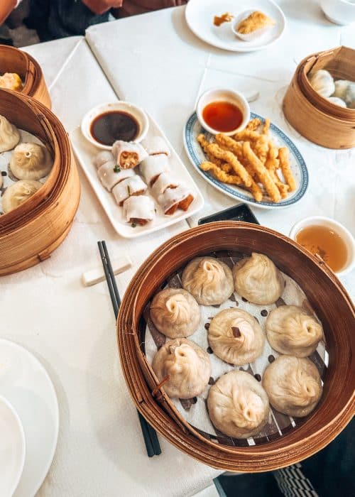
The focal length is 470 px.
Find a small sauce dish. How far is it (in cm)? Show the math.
Pixel: (114, 124)
Opposite edges: (81, 128), (148, 120)
Span in the image = √((148 − 81)² + (128 − 120)²) = 67 px
Physical span ≈ 8.7 cm
Depth = focal length × physical span ÷ span in the image = 470 × 8.7 ÷ 67 = 61.0 cm
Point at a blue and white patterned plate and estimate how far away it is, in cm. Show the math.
Pixel: (241, 192)
Opposite edges: (184, 143), (307, 186)
Span in the image = √((307 − 184)² + (186 − 143)²) = 130 px
Physical span ≈ 16.6 cm
Depth = focal length × physical span ÷ span in the image = 470 × 16.6 ÷ 130 = 60.0 cm
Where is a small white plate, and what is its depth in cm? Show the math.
Pixel: (108, 198)
Opposite edges: (72, 147), (190, 215)
Span in the image = √((190 − 72)² + (215 − 147)²) = 136 px
Physical span ≈ 16.1 cm
Depth = focal length × physical span ÷ span in the image = 470 × 16.1 ÷ 136 = 55.6 cm
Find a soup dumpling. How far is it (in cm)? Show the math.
Pixel: (238, 405)
Opposite edges: (227, 373), (248, 436)
Span in the image = √((248 − 227)² + (436 − 373)²) = 66 px
Physical span ≈ 6.0 cm
Depth = focal length × physical span ÷ span in the image = 470 × 6.0 ÷ 66 = 42.7 cm
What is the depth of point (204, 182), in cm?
59.9
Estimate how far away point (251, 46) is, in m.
0.735
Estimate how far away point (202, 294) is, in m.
0.477
